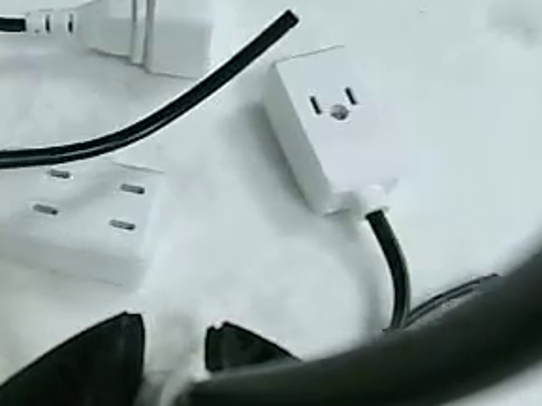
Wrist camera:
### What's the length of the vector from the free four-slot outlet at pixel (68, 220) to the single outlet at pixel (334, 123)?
8.6 centimeters

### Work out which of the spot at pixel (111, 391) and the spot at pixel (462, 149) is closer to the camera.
the spot at pixel (111, 391)

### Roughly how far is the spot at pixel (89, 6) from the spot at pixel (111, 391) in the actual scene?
17.7 centimeters

